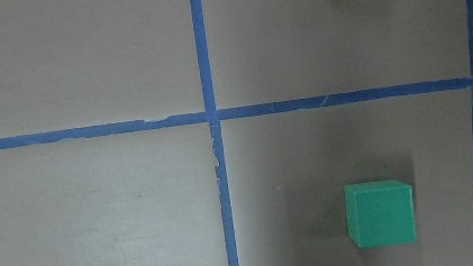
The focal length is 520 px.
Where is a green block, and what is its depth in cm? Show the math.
Position in the image: (380, 212)
Opposite edges: (346, 217), (413, 210)
Size in pixels = sqrt((413 - 346)**2 + (217 - 210)**2) = 67 px
True size ~ 5.8 cm
Distance = focal length * true size / size in pixels = 520 * 5.8 / 67 = 45.0 cm
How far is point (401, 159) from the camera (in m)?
0.483
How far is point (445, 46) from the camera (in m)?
0.468
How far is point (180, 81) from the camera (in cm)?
47.4
